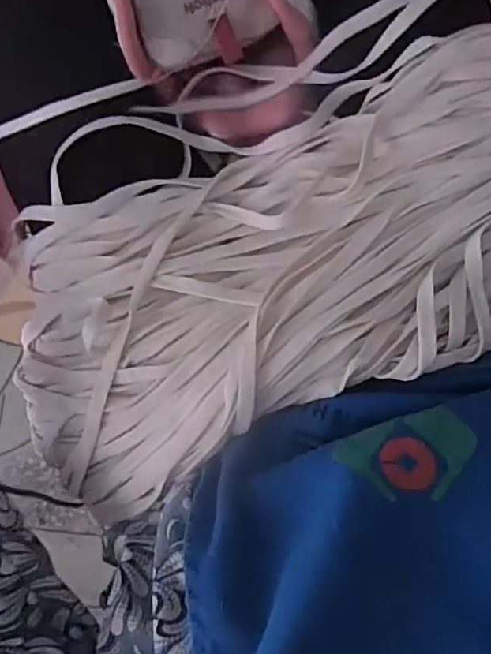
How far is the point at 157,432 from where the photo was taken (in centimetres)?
30.7

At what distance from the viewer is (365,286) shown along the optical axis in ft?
0.916

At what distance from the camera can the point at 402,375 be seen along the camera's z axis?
0.273 m

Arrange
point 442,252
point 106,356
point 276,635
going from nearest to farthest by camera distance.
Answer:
point 276,635
point 442,252
point 106,356

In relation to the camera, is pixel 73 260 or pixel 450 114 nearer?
pixel 450 114

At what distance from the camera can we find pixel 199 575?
23.8 cm

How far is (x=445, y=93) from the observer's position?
288 millimetres

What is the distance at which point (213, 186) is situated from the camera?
0.320 meters

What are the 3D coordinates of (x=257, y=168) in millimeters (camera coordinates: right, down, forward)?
(8, -90, 319)

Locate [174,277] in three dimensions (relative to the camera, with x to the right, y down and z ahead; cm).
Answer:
(-3.8, -2.7, 31.1)

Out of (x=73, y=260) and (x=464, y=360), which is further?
(x=73, y=260)

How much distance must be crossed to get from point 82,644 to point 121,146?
28.5cm

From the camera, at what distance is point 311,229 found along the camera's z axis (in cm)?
29.7

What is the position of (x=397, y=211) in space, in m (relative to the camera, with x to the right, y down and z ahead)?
(0.080, -0.060, 0.283)

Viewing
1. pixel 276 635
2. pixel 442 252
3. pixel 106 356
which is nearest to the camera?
pixel 276 635

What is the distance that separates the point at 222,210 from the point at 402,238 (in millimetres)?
104

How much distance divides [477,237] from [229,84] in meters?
0.177

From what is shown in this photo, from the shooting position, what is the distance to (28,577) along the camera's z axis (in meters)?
0.325

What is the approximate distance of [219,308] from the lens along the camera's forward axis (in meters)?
0.299

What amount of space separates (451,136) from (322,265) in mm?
97

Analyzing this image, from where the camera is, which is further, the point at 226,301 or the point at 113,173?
the point at 113,173

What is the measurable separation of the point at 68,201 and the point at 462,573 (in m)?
0.275

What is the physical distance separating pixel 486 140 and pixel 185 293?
0.179 metres
